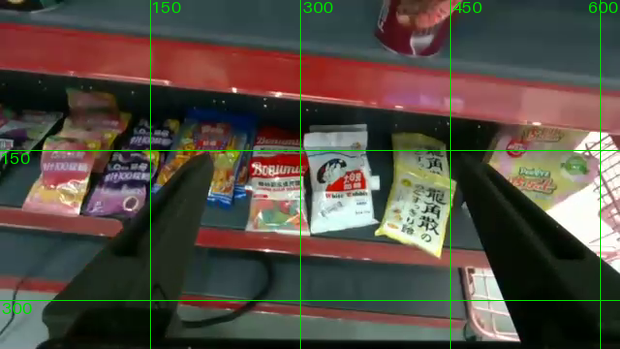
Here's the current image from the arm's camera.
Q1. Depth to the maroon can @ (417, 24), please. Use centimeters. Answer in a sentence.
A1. The camera is separated from the maroon can @ (417, 24) by 26.8 cm.

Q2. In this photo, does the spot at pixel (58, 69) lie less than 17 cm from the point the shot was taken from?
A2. no

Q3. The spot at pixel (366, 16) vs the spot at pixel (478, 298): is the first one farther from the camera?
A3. no

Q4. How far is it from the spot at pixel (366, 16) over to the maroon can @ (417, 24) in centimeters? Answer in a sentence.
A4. Taking depth into account, the spot at pixel (366, 16) and the maroon can @ (417, 24) are 8.1 cm apart.

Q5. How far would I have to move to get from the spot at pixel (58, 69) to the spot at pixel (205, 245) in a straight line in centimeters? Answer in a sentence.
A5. Measured point to point, the spot at pixel (58, 69) and the spot at pixel (205, 245) are 42.2 cm apart.

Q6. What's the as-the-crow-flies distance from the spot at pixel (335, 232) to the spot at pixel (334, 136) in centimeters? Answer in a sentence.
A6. distance from the spot at pixel (335, 232) to the spot at pixel (334, 136) is roughly 20.8 cm

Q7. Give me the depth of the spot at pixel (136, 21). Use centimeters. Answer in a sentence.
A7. The scene depth at the spot at pixel (136, 21) is 29.3 cm.

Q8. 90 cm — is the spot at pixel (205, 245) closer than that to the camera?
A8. yes

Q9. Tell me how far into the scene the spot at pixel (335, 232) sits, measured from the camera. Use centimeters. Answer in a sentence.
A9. The spot at pixel (335, 232) has a depth from the camera of 64.2 cm.

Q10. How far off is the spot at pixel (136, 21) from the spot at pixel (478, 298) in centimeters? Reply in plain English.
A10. Straight-line distance, the spot at pixel (478, 298) to the spot at pixel (136, 21): 112.3 cm.

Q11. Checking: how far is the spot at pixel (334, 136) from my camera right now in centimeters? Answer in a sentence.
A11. By my estimate, the spot at pixel (334, 136) is 69.9 cm from the camera.

